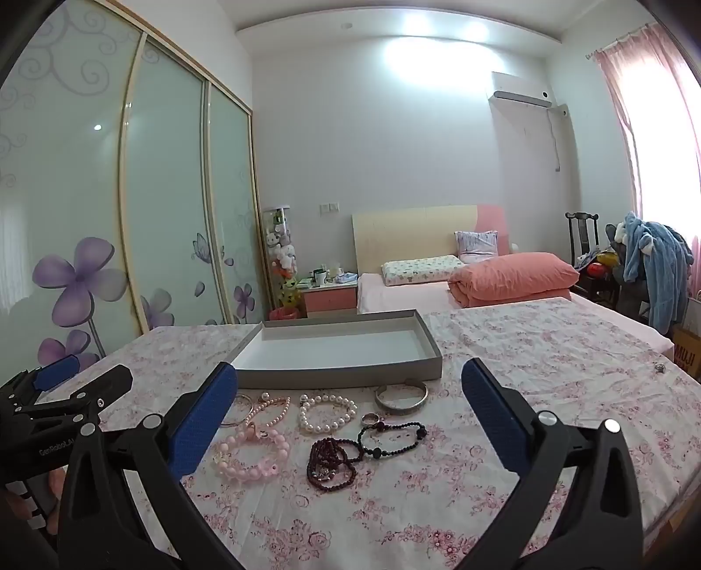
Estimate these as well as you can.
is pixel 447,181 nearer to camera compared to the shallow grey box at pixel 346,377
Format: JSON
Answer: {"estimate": false}
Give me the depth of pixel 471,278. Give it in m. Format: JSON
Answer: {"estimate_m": 1.278}
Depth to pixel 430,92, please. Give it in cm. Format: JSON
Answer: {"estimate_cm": 210.7}
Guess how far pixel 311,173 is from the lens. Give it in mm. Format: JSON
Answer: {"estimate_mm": 2363}
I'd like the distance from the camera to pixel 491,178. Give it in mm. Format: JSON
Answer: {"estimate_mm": 2257}
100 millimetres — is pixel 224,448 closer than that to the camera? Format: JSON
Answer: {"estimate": false}
